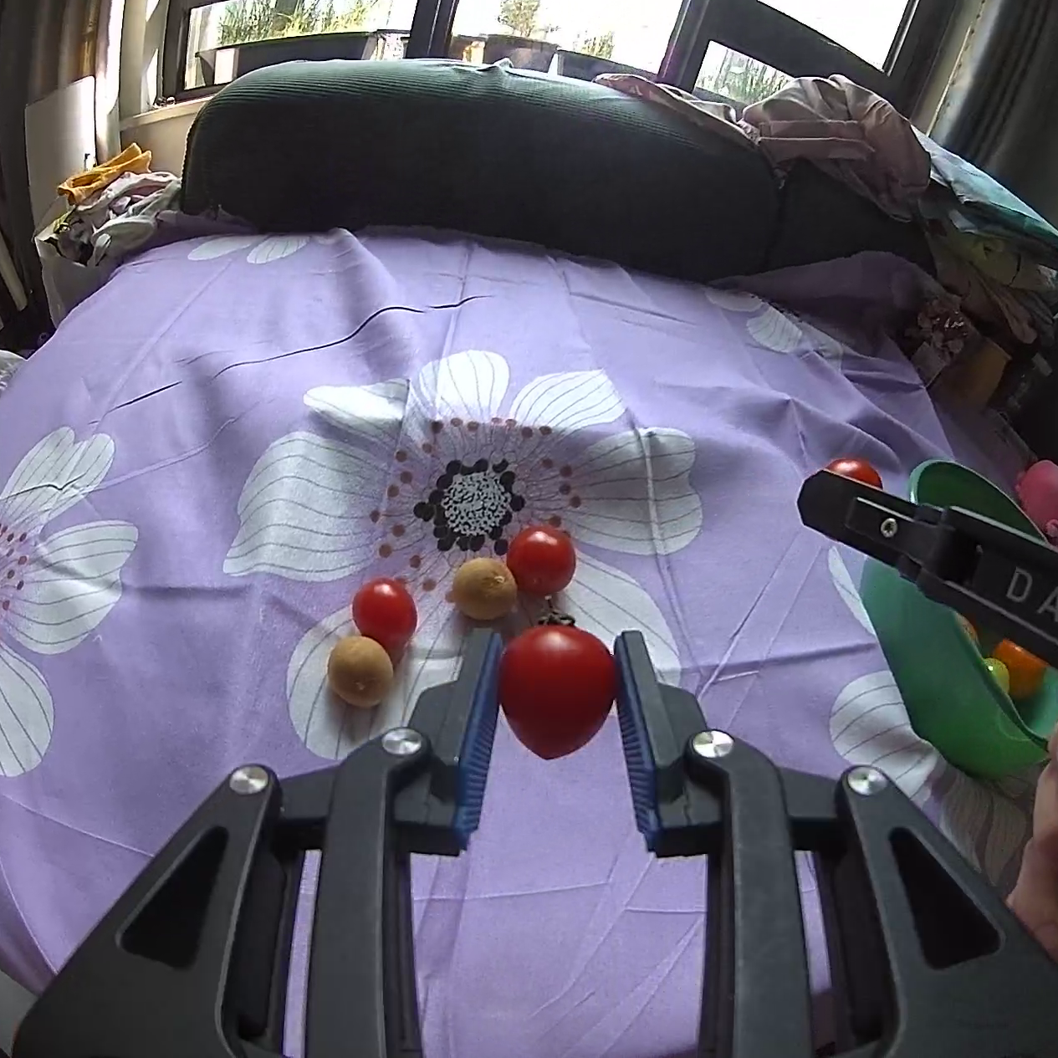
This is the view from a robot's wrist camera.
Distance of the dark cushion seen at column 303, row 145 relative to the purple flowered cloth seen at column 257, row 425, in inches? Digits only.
16.5
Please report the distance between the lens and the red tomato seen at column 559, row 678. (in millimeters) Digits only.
102
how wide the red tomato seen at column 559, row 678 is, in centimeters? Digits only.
2.7
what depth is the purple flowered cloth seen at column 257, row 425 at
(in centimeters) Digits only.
22.5
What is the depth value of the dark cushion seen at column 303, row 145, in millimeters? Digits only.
396
